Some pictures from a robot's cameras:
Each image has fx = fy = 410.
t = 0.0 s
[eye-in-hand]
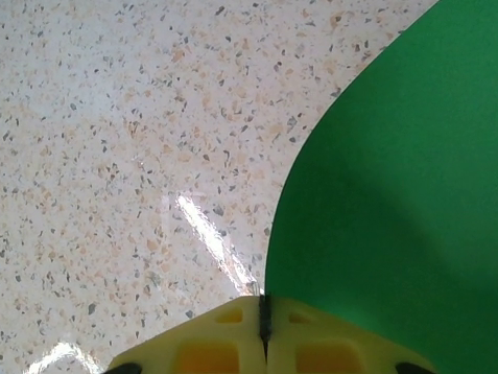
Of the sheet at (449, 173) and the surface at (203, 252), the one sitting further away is the surface at (203, 252).
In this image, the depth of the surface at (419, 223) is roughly 11.8 cm.
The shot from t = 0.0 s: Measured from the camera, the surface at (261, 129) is 14.5 cm away.
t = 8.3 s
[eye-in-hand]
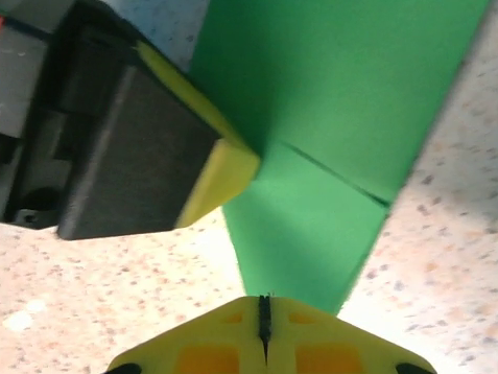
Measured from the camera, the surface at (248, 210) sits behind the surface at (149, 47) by 2.5 cm.
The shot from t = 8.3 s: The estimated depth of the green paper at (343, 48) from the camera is 13.9 cm.
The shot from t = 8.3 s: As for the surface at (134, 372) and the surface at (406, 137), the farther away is the surface at (406, 137).
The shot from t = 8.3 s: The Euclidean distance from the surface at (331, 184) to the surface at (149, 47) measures 8.1 cm.
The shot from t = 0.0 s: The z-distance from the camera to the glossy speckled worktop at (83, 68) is 18.7 cm.
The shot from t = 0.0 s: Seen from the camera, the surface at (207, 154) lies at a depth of 15.4 cm.
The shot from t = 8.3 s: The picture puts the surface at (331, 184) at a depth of 14.7 cm.
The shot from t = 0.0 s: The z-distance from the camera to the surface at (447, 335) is 11.7 cm.
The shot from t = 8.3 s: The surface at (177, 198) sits 13.0 cm from the camera.
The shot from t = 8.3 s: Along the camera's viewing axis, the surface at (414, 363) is 6.3 cm out.
